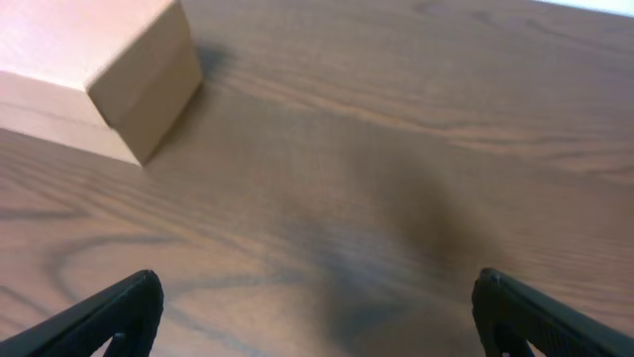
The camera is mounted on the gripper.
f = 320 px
The depth of the point at <63, 58> is 9 inches.
The camera is separated from the point at <131, 194> by 11 inches.
The point at <464, 119> lies at roughly 14 inches from the camera.
Checking the point at <435, 97> against the point at <120, 143>, the farther from the camera turns out to be the point at <435, 97>.
The range from the camera to the point at <85, 226> is 11 inches.
